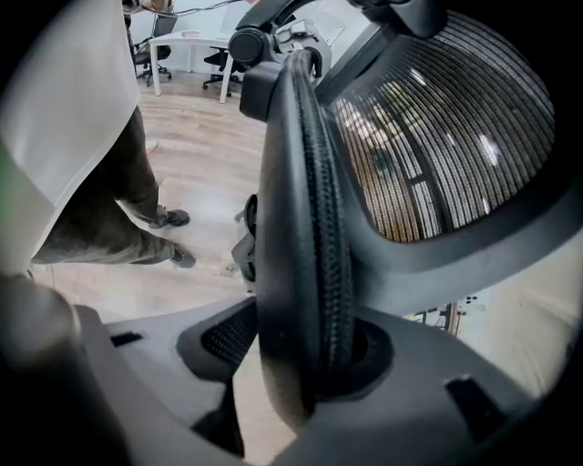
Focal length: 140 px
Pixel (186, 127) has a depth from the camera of 100.6 centimetres.
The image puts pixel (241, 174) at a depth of 116.6 centimetres.
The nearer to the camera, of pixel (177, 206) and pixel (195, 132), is pixel (177, 206).
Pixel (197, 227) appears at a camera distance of 91.5 centimetres.
